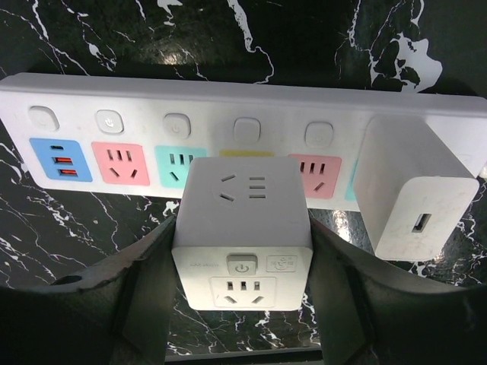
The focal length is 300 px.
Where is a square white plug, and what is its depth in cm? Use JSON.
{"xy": [242, 247], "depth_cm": 12.0}
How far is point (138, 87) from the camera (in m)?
0.176
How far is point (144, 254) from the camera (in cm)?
9.6
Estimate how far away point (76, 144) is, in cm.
19.1
